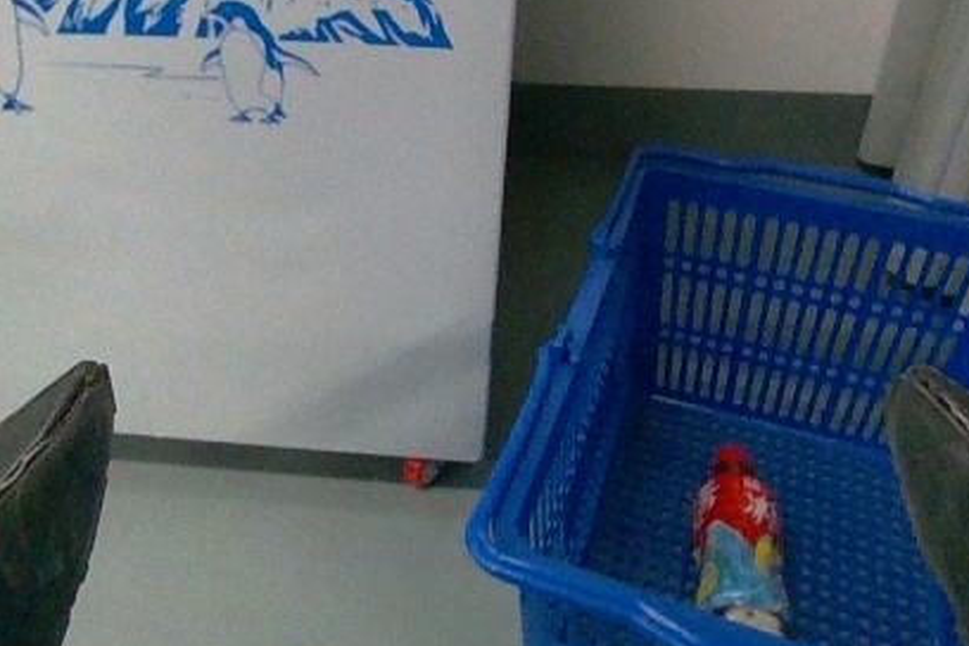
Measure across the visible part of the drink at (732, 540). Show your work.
Real size ≈ 5.8 cm
Opposite edges: (694, 540), (780, 540)
Size in pixels = 780 − 694 = 86 px
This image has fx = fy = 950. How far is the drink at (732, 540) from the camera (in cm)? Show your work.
Depth = focal length × real size ÷ size in pixels = 950 × 5.8 ÷ 86 = 64.1 cm
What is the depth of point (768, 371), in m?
0.803
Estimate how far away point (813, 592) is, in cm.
68.2
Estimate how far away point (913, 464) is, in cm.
9.6
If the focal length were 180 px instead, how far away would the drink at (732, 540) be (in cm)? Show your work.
Depth = focal length × real size ÷ size in pixels = 180 × 5.8 ÷ 86 = 12.1 cm
